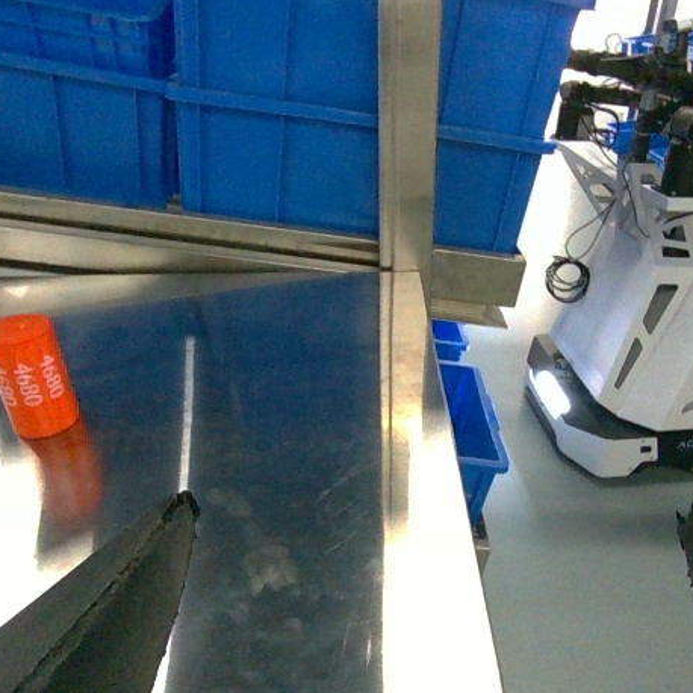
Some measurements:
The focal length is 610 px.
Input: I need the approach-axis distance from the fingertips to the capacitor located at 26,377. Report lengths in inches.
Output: 11.3 in in the pointing direction.
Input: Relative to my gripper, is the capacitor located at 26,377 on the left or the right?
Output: Left, as far as I can tell.
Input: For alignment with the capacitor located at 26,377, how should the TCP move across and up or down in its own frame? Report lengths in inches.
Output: It's 10.3 in to the left and 5.8 in down in the gripper's frame.
